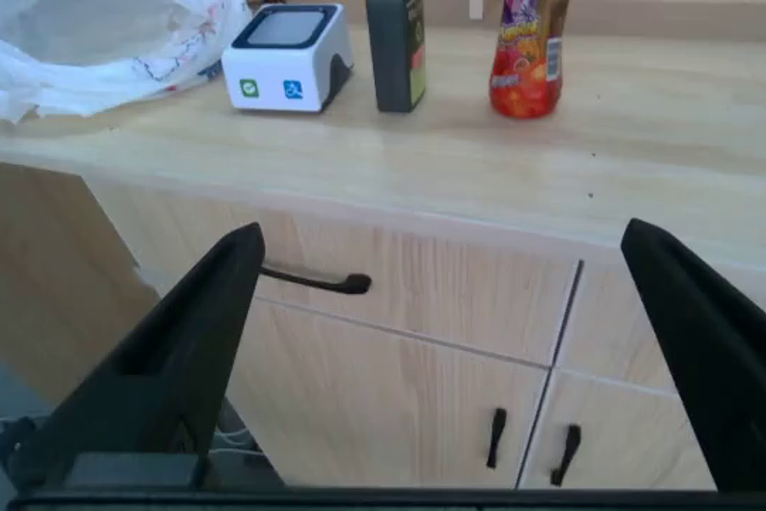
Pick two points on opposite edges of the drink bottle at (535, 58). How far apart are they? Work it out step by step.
Real size ≈ 5.6 cm
Edges: (496, 56), (562, 61)
Size in pixels = √((562 − 496)² + (61 − 56)²) = 66 px
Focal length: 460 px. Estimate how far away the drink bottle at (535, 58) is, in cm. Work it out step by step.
Distance = focal length × real size ÷ size in pixels = 460 × 5.6 ÷ 66 = 39.0 cm
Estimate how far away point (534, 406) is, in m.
0.462
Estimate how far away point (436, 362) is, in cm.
46.1
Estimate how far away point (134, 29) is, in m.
0.661
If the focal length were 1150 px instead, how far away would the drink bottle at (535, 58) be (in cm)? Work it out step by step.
Distance = focal length × real size ÷ size in pixels = 1150 × 5.6 ÷ 66 = 97.6 cm
